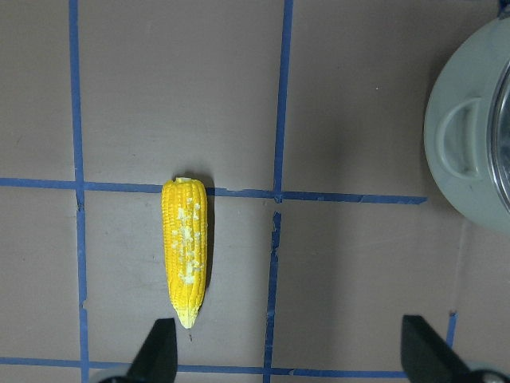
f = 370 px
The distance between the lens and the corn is 401 mm.
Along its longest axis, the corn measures 178 mm.
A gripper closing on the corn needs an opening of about 46 mm.
